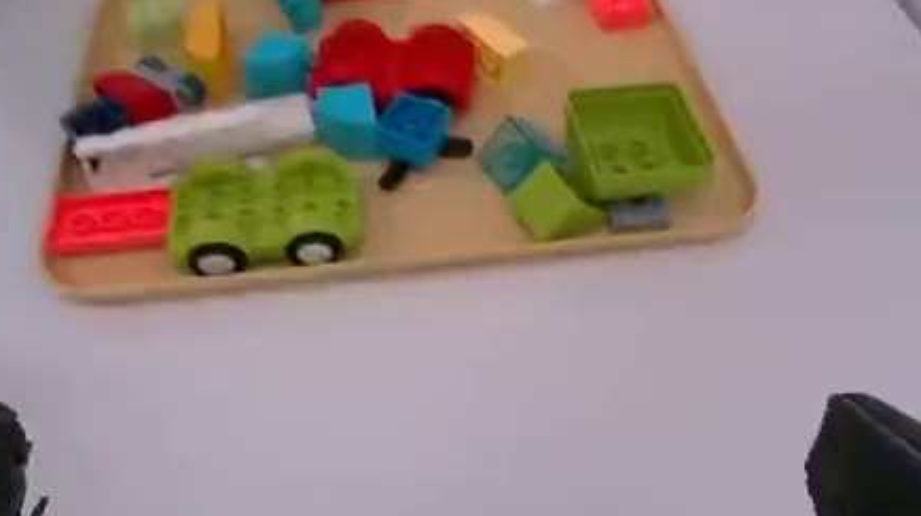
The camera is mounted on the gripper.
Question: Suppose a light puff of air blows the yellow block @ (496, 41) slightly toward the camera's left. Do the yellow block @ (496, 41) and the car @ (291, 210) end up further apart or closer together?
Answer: Closer together.

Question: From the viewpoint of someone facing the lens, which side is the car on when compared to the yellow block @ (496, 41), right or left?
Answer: Right.

